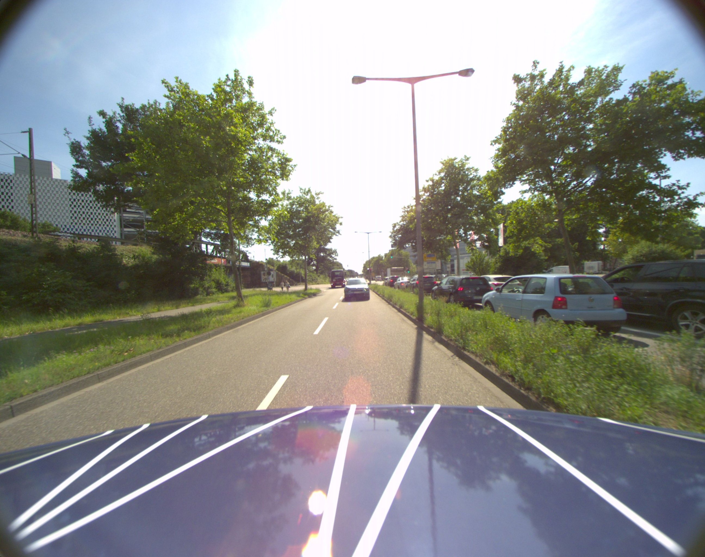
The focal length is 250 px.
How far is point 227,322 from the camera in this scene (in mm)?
9427

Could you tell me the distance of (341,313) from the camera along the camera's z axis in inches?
458

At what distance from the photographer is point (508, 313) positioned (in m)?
7.02

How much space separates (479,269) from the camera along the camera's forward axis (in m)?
38.8

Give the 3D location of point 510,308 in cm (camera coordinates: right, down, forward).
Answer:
(438, 76, 692)

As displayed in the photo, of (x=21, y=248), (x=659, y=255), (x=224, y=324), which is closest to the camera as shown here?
(x=224, y=324)

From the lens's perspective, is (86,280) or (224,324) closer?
(224,324)

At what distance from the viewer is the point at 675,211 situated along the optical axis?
1059cm

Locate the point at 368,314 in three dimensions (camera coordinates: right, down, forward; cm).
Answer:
(67, 150, 1104)

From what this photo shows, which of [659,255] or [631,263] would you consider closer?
[659,255]

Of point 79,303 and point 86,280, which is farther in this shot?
point 86,280

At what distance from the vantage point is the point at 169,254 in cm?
2235

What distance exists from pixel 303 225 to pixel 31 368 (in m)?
23.3

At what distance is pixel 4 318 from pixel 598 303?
22.2m

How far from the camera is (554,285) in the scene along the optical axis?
5.72 meters

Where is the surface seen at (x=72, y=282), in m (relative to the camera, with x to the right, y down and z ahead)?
(-16.09, 0.06, 14.17)

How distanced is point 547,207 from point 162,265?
28.3m

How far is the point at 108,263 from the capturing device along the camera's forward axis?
64.9 feet

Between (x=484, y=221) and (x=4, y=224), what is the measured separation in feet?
237

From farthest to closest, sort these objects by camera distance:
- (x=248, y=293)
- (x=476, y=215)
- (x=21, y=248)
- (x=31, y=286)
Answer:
1. (x=248, y=293)
2. (x=476, y=215)
3. (x=21, y=248)
4. (x=31, y=286)

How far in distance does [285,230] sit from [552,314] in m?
25.2

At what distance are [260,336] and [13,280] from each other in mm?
14908

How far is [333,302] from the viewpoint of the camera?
689 inches
